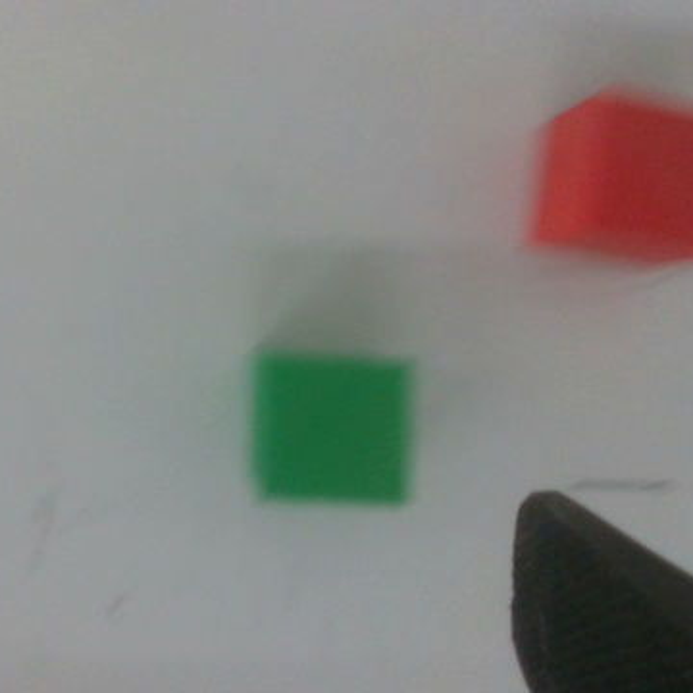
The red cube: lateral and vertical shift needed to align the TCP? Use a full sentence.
Aiming the tool tip at the red cube without moving forward requires 4.9 inches right and 1.2 inches up.
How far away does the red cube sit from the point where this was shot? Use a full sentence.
The red cube sits 10.9 inches from the camera.
